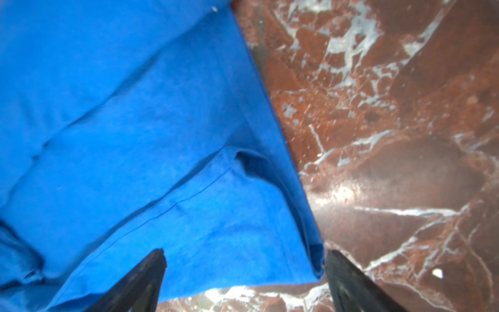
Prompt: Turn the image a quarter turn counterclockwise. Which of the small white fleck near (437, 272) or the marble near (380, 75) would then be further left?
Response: the marble

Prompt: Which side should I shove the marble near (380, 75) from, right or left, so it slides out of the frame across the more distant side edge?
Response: right

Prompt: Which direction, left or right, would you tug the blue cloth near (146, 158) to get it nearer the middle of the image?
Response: right

